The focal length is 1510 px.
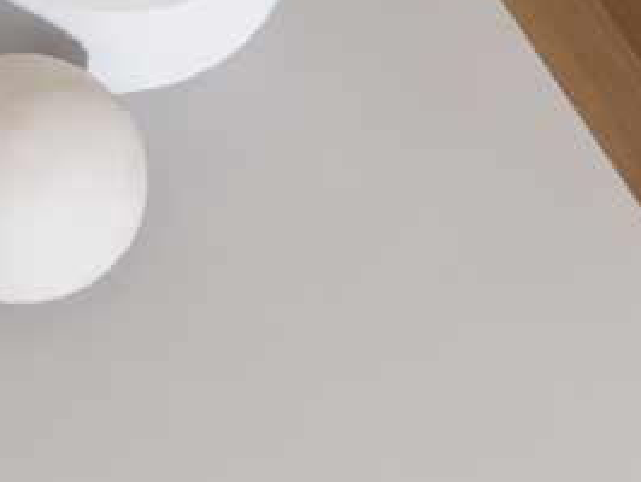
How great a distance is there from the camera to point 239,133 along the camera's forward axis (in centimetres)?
38.2

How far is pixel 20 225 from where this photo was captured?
31.5 centimetres

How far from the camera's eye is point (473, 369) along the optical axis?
0.374m

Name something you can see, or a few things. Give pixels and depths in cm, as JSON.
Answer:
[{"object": "ball", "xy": [20, 179], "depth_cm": 31.2}]

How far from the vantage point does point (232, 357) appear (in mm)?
365

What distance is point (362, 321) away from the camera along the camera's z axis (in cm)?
37.3

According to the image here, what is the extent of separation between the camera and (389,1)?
1.308 feet

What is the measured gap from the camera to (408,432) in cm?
36.7
